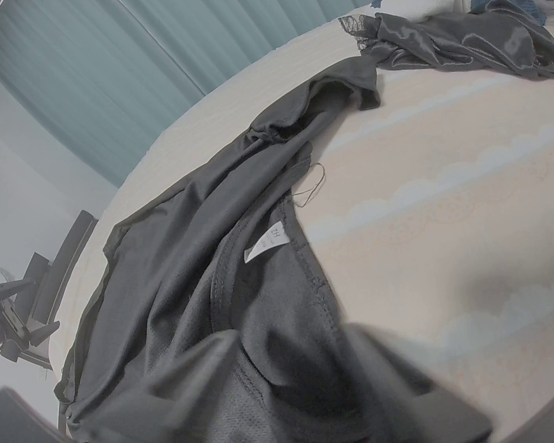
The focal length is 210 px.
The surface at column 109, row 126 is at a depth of 150.3 cm.
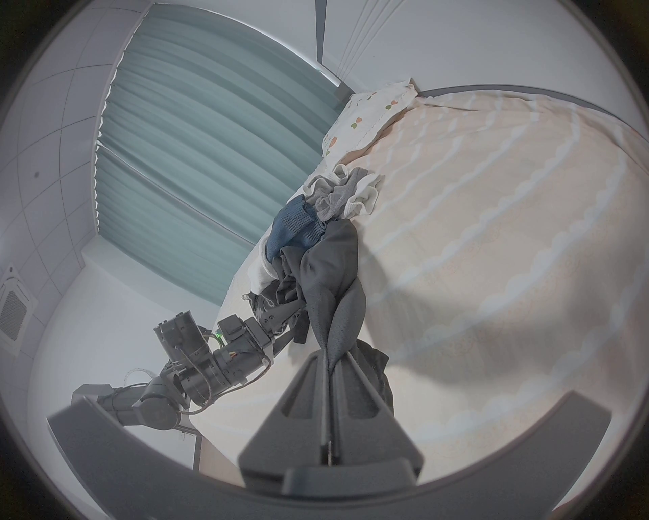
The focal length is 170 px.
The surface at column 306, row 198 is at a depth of 41.5 cm.
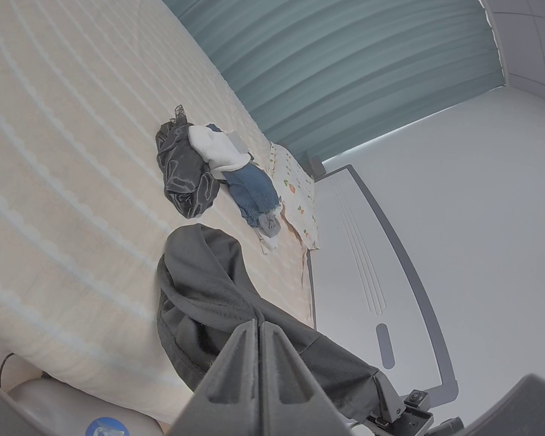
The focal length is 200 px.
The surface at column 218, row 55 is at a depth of 123.3 cm.
